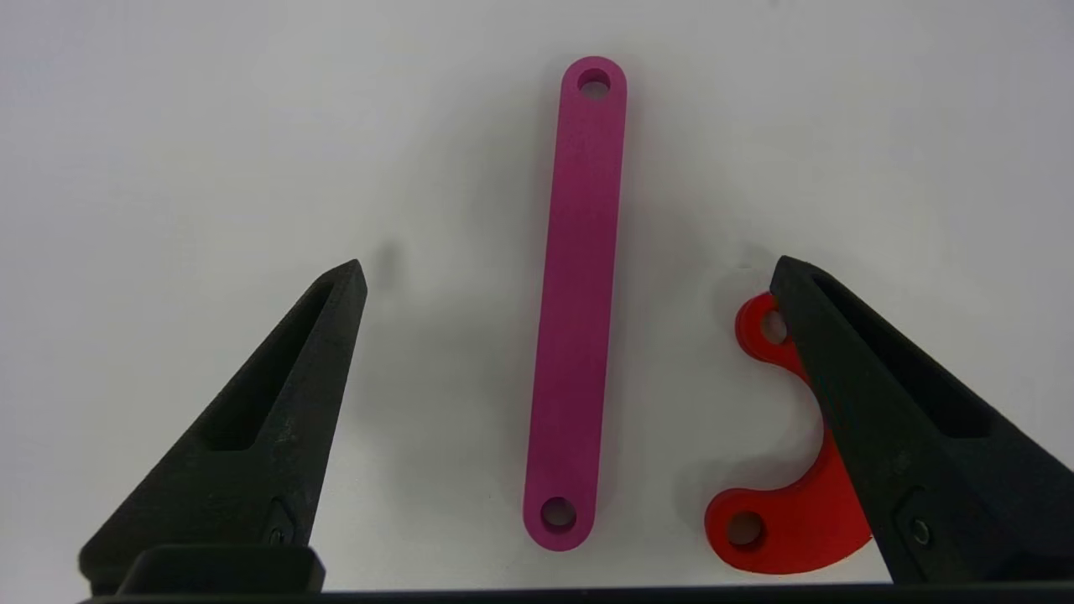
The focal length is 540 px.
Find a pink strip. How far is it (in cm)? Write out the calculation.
Pixel: (583, 215)
Endpoints: (556, 549), (597, 57)
Span in the image = √((597 - 556)² + (549 - 57)²) = 494 px
Physical span ≈ 13.1 cm
Distance from the camera = focal length · physical span / span in the image = 540 · 13.1 / 494 = 14.3 cm
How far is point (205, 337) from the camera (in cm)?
15.7
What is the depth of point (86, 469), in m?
0.153
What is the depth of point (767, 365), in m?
0.142
